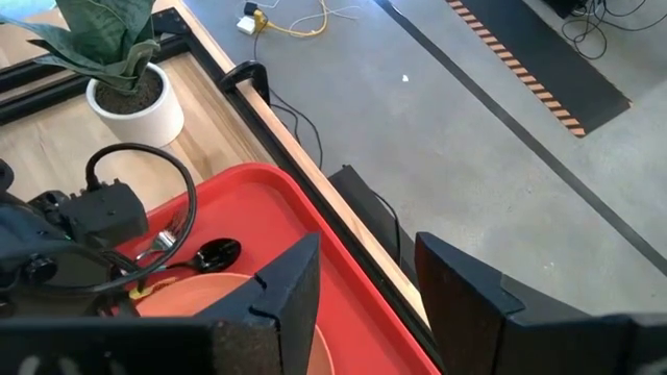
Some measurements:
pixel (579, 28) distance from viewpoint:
211.1 cm
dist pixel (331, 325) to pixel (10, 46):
61.9 cm
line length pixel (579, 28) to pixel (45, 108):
268.5 cm
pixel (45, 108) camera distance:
47.3 cm
